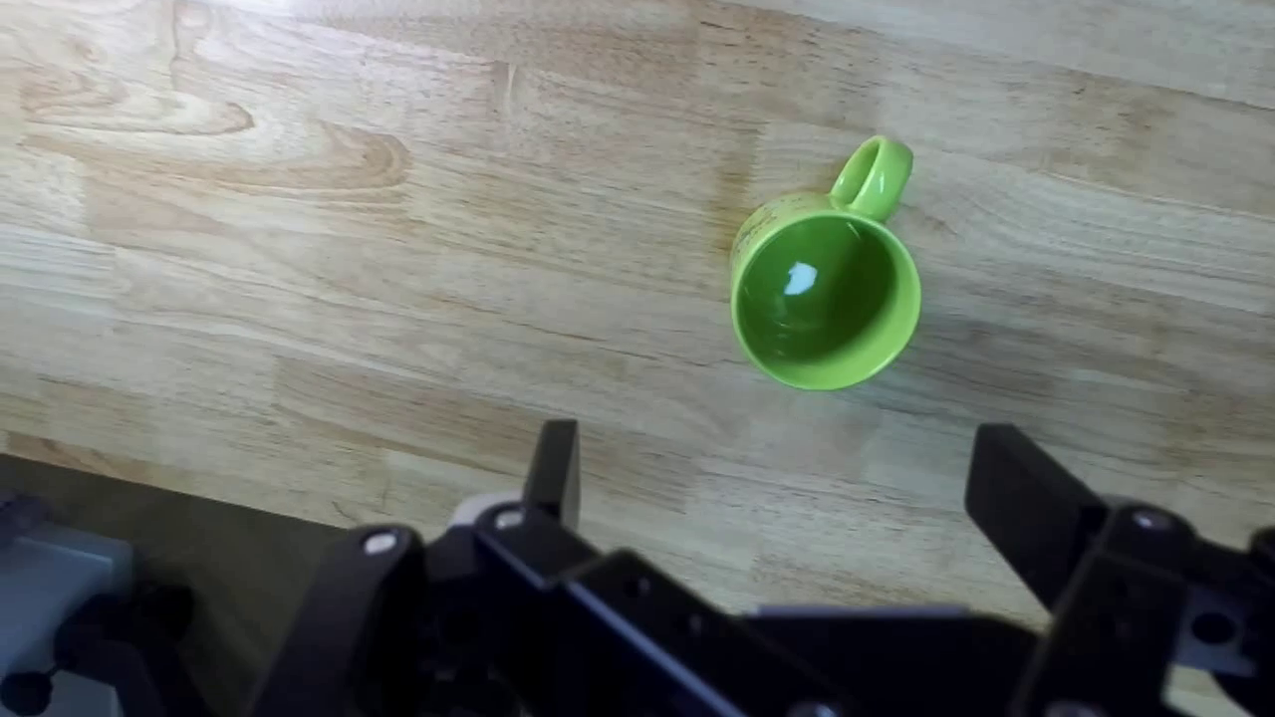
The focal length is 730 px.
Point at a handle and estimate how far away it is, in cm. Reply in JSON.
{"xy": [865, 192], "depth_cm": 33.3}
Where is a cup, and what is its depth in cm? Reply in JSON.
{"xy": [825, 282], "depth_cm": 42.2}
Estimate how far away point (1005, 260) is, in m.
0.415
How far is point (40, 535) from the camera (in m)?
1.397
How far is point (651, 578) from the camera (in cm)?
9.3
